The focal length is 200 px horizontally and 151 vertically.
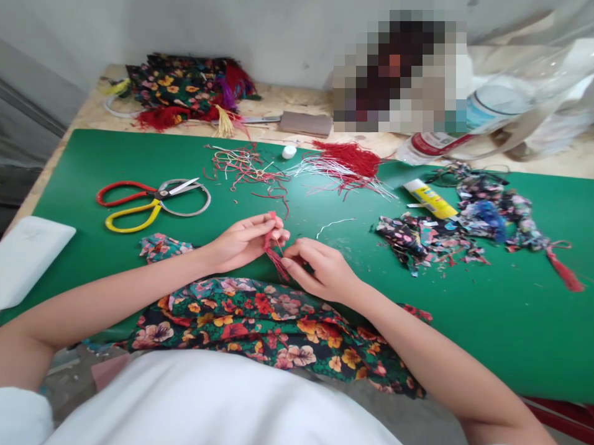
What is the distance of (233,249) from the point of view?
0.23m

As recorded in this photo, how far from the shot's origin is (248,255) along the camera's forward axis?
26.6 centimetres

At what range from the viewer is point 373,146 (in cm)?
40.4

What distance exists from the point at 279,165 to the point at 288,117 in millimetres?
126

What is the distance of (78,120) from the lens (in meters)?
0.27

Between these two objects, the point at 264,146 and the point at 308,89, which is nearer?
the point at 264,146

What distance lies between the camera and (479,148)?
0.46 meters

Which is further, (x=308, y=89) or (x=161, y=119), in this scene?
(x=308, y=89)

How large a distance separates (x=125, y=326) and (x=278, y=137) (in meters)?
0.46

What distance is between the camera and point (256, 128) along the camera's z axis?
1.158ft

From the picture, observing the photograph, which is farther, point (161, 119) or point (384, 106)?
point (384, 106)

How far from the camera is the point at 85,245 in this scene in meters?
0.22

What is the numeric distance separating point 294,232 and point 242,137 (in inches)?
9.49

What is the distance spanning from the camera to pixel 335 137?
0.39 m

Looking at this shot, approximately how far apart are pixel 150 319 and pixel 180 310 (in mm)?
53

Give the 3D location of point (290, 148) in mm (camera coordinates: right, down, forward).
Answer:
(-14, -162, 332)

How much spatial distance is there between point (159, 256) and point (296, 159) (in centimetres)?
30.3

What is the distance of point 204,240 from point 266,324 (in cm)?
16.9

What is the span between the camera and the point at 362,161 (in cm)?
36.9

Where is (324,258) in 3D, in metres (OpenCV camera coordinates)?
(0.027, 0.054, 0.237)

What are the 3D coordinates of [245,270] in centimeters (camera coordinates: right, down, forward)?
(-7.4, 9.1, 27.4)
